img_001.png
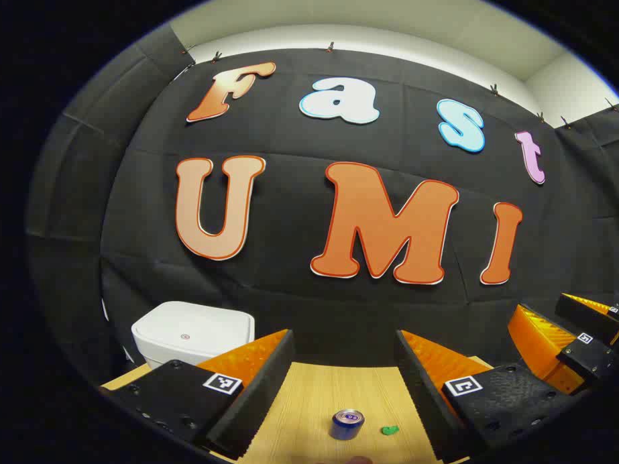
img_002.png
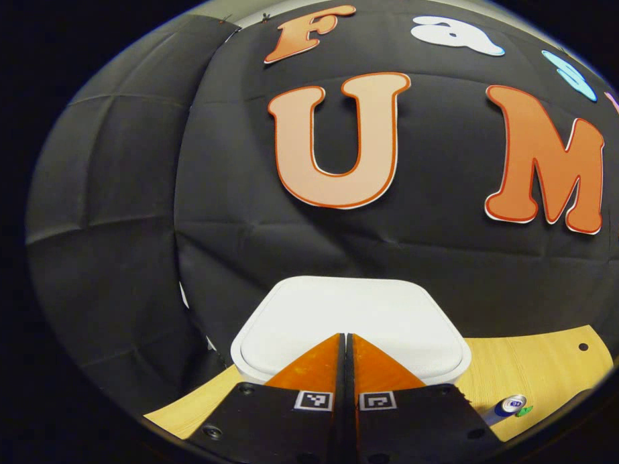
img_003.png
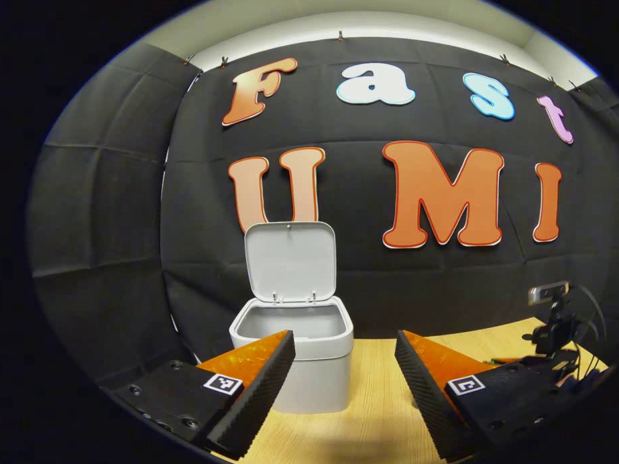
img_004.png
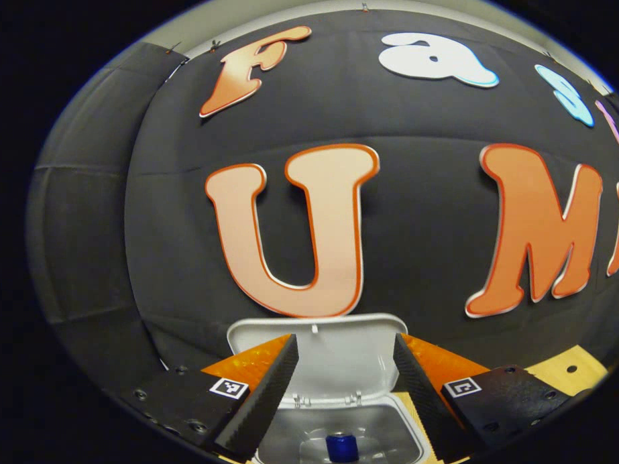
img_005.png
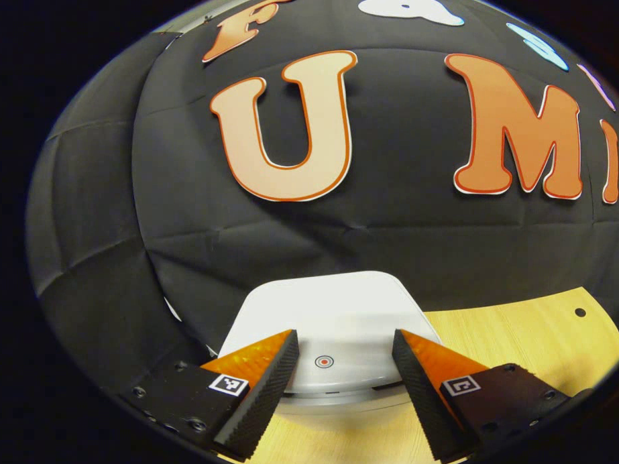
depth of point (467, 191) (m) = 0.285
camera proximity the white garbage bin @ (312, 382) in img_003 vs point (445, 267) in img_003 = white garbage bin @ (312, 382) in img_003
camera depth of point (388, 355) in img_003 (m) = 0.564
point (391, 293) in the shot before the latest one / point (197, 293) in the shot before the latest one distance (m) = 0.408
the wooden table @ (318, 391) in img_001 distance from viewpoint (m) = 0.473
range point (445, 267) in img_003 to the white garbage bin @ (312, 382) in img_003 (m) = 0.495
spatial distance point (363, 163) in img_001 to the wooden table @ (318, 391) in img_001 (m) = 0.765
